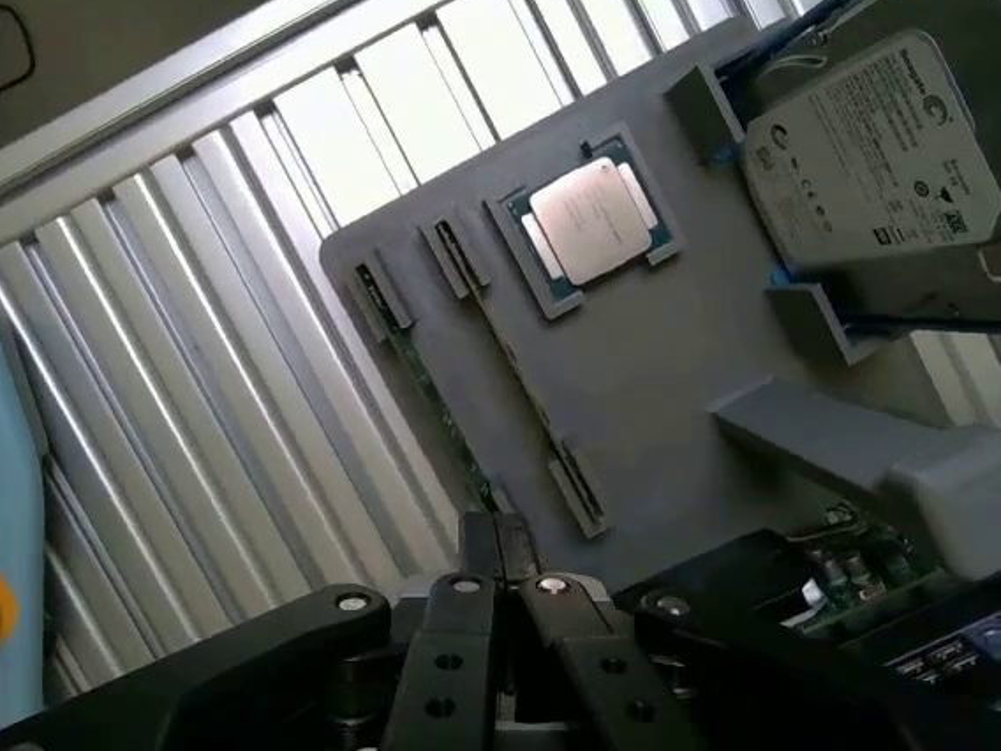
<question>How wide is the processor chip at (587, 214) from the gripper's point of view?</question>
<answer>Best guess: 4.3 cm.</answer>
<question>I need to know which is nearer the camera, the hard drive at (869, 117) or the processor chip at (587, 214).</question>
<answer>The hard drive is closer to the camera.</answer>
